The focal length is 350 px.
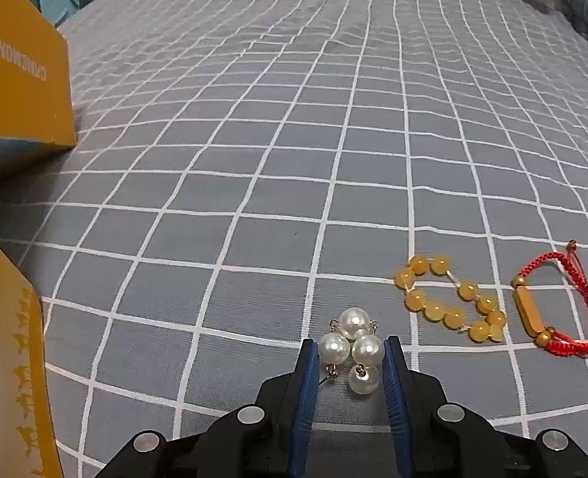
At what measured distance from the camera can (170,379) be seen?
13.6 centimetres

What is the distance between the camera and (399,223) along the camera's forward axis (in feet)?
0.629

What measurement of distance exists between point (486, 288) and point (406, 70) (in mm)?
301

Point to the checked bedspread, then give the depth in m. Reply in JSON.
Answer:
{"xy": [329, 135], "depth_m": 0.255}

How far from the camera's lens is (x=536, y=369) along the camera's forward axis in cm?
12.5

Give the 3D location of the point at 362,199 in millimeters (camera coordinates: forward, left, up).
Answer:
(205, -41, 24)

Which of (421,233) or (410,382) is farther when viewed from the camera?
(421,233)

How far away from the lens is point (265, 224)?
194mm

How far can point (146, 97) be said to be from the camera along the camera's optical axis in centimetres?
32.8

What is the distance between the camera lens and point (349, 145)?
24.6 centimetres

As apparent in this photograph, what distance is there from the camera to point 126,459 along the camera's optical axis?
0.057m

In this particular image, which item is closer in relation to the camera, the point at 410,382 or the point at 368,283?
the point at 410,382

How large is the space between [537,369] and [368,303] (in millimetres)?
91

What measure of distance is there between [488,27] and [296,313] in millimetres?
705

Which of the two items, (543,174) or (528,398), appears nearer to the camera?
(528,398)

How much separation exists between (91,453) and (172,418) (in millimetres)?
48

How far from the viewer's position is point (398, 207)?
0.200 metres

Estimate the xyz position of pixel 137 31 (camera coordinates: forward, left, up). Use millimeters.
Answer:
(540, 322, 408)
